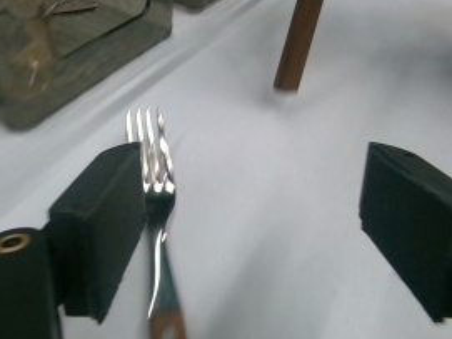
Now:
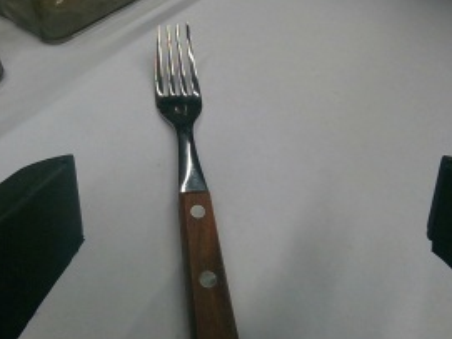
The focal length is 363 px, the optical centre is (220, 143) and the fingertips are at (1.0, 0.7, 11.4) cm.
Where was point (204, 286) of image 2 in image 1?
out of view
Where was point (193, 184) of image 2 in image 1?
[164, 300]
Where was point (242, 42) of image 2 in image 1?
[218, 117]
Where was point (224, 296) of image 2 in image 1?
out of view
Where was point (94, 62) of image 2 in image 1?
[64, 151]
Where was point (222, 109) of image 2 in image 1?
[196, 197]
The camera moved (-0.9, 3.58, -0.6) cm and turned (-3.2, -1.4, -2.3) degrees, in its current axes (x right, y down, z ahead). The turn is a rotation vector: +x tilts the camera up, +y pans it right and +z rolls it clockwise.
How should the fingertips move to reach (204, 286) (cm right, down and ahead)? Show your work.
In image 1: out of view, so can't triangulate
Depth by eye: about 12.3 cm
Right of the camera = (x - centre x) * depth / focal length = (204 - 220) * 12.3 / 363 = -0.5 cm
Down from the camera = (y - centre y) * depth / focal length = (286 - 143) * 12.3 / 363 = 4.8 cm
From the fingertips = (right, down, depth) - fingertips = (-0.5, 4.8, 12.3) - (1.0, 0.7, 11.4) = (-1.5, 4.1, 0.9) cm
Would the fingertips close on that exact spot? no
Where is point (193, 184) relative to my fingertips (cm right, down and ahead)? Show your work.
In image 1: (164, 300)
Lens distortion: small
With the camera's turn undone = (164, 300) rotated by (3.2, 1.4, 2.3) degrees = (168, 274)
Shift in y = 274 - 184 = 90 px
Pixels from centre = 274 - 143 = 131 px
Depth = (focal length * move down - pixels from centre * move ahead) / shift = (363 * 3.58 - 131 * (-0.6)) / 90 = (1299.54 - (-78.6)) / 90 = 1378.14 / 90 = 15.3 cm
Right of the camera = (x - centre x) * depth / focal length = (193 - 220) * 15.3 / 363 = -1.1 cm
Down from the camera = (y - centre y) * depth / focal length = (184 - 143) * 15.3 / 363 = 1.7 cm
From the fingertips = (right, down, depth) - fingertips = (-1.1, 1.7, 15.3) - (1.0, 0.7, 11.4) = (-2.1, 1.0, 3.9) cm
Would the fingertips close on that exact spot? no
